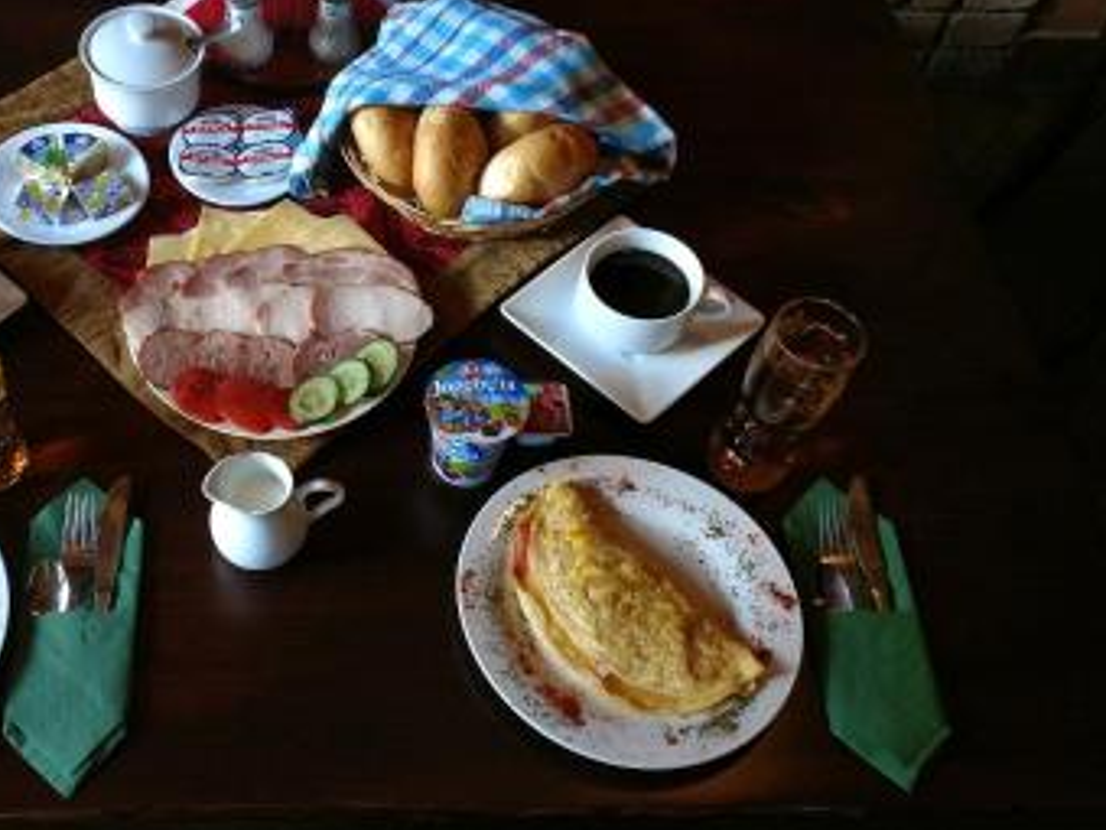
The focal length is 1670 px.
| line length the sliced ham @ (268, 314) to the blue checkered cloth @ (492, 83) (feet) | 0.9 |
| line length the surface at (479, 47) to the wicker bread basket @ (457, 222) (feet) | 0.5 |
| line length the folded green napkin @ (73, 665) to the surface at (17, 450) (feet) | 0.6 |
